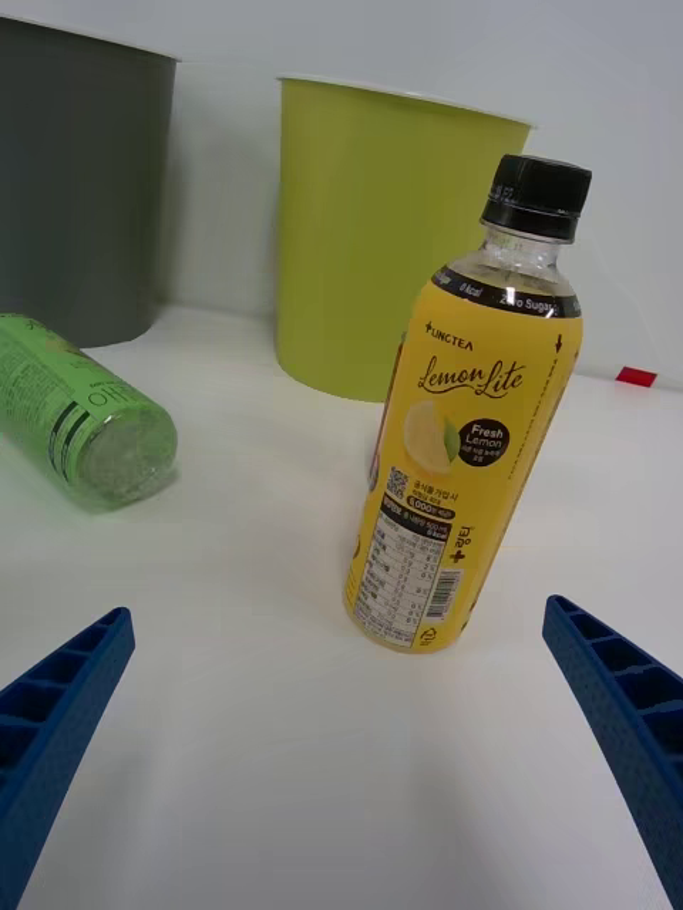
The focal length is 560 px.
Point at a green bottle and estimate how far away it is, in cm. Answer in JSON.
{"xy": [86, 420], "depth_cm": 28.0}
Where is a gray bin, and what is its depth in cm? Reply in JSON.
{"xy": [80, 184], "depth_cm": 41.3}
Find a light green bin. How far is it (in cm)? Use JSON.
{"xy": [376, 228], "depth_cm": 40.5}
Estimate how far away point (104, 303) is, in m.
0.47
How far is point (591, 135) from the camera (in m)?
0.52
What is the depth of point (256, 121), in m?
0.52
